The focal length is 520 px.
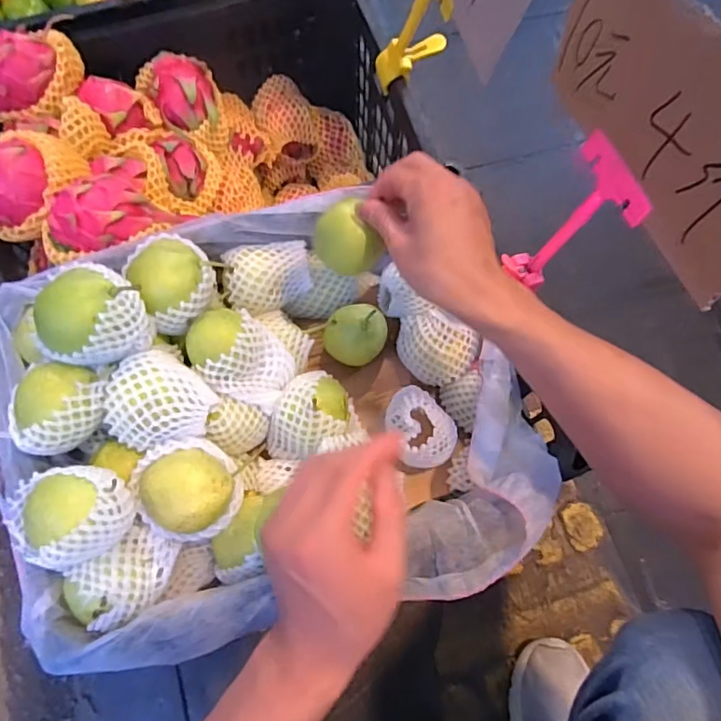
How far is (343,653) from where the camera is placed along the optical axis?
0.277 metres

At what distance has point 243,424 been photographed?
0.482 meters

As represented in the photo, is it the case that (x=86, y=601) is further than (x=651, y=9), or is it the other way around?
(x=86, y=601)

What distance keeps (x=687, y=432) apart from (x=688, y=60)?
229 millimetres

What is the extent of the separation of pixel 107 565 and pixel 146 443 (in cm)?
10.0

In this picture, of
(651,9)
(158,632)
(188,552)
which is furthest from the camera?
(188,552)

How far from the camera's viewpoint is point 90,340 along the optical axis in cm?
41.4

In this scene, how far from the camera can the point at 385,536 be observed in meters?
0.286

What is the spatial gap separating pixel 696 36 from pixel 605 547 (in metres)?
0.603

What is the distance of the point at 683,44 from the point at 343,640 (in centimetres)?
40.5

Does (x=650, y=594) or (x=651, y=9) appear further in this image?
(x=650, y=594)

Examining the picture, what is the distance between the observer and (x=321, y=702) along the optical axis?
10.85 inches

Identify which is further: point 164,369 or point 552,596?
point 552,596

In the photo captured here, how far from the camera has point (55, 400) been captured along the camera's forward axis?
423mm

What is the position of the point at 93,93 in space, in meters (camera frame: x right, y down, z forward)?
(-0.313, -0.311, 0.622)

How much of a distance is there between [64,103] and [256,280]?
0.326m

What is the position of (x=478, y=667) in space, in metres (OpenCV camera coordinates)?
(0.150, 0.393, 0.647)

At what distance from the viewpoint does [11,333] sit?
1.571 feet

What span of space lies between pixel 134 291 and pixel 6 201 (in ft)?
0.638

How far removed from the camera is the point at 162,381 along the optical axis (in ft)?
1.447

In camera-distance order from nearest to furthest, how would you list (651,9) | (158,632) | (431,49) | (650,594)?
(651,9) < (158,632) < (431,49) < (650,594)

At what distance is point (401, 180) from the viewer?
0.381 meters

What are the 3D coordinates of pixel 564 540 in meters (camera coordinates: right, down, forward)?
(0.278, 0.247, 0.693)
